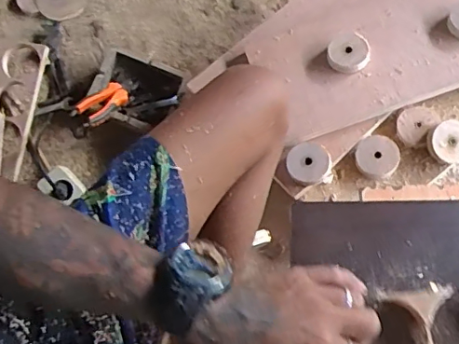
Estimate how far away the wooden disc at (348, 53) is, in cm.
79.8
